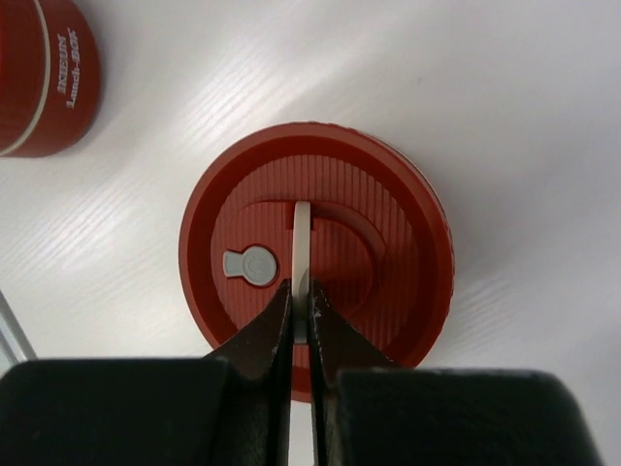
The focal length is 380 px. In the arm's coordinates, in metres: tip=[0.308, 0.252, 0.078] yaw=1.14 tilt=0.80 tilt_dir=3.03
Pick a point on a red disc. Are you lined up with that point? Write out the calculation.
Red disc: pixel (382, 261)
Spot straight below the gripper: (338, 258)
Gap right in the image ≈ 0.029 m
Gap up in the image ≈ 0.010 m
Image right, in the arm's axes = (cos(yaw), sin(yaw)) = (cos(1.14), sin(1.14)) = (0.418, 0.909)
Image up, in the arm's axes = (-sin(yaw), cos(yaw)) = (-0.909, 0.418)
Move = gap right × image right + gap up × image up = 0.029 × (0.418, 0.909) + 0.010 × (-0.909, 0.418) = (0.003, 0.031) m
Target = tip + move = (0.308, 0.252) + (0.003, 0.031) = (0.311, 0.283) m
Length of the move = √(0.003² + 0.031²) = 0.031 m
Lined up (within 0.02 m)? 0.031 ≥ 0.02, so no
